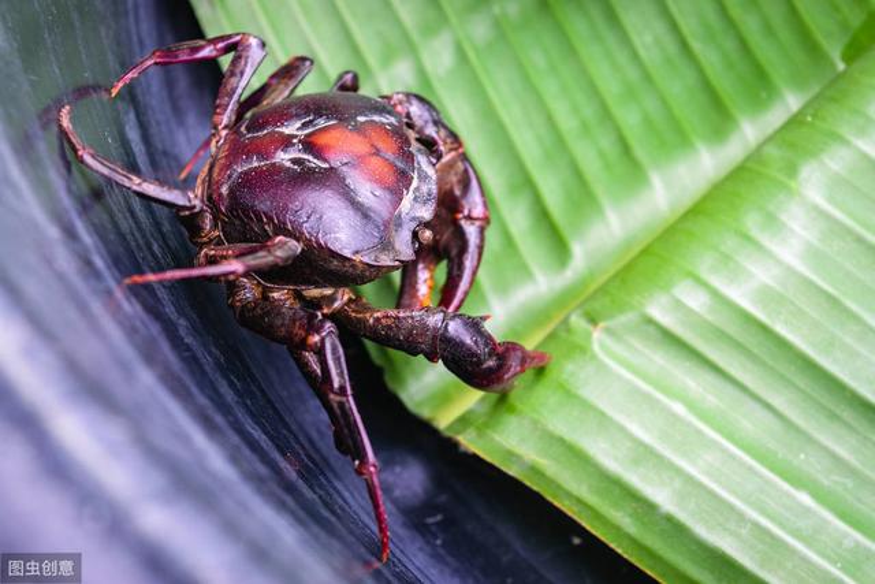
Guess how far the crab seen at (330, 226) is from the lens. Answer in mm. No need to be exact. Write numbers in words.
One hundred ninety millimetres
